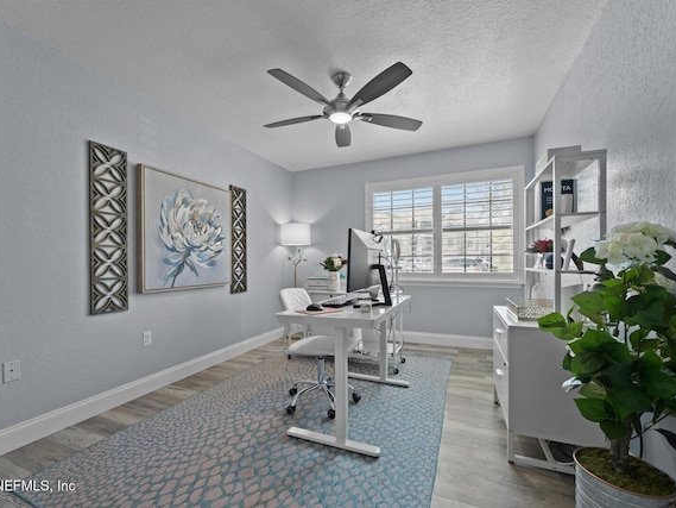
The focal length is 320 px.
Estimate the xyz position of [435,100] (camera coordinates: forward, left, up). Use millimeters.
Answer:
(2840, -857, 1357)

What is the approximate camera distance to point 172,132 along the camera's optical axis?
2.94 m

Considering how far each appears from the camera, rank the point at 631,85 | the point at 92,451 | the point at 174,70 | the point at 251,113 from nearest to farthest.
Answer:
1. the point at 631,85
2. the point at 92,451
3. the point at 174,70
4. the point at 251,113

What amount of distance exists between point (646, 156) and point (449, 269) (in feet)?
9.13

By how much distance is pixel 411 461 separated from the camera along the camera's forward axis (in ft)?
5.84

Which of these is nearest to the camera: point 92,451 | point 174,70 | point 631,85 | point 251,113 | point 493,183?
point 631,85

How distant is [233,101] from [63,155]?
4.42 ft

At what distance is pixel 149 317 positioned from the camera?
2701 mm

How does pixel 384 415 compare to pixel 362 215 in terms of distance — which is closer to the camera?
pixel 384 415

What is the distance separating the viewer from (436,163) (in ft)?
13.6

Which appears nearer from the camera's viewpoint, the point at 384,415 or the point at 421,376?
the point at 384,415

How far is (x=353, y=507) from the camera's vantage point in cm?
144

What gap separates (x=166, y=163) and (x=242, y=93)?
97 centimetres

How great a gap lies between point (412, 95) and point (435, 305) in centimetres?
253

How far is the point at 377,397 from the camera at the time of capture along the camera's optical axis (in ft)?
8.41

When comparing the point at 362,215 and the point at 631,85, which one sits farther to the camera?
the point at 362,215

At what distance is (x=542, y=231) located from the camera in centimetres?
309

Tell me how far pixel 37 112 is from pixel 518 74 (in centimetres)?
339

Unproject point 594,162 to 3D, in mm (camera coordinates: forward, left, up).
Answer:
(1916, -1501, 537)

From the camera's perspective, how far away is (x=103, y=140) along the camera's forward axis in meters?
2.38

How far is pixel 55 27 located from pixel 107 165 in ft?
2.83

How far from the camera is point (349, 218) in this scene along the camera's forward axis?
15.3 ft

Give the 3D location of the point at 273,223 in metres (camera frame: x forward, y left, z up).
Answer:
(4.56, 0.94, 0.45)
